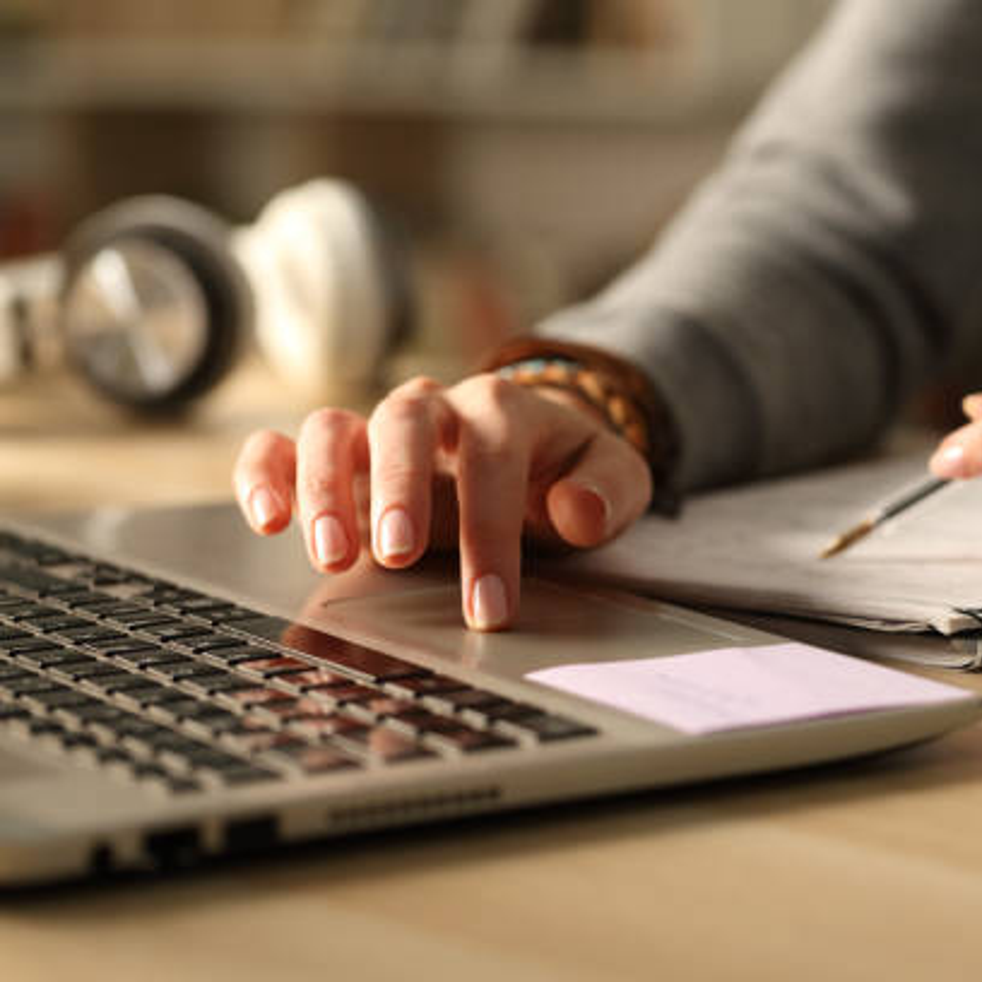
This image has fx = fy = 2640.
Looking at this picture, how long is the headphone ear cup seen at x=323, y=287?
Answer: 7.0 centimeters
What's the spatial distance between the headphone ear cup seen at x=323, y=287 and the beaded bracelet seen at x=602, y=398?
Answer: 25.5 centimeters
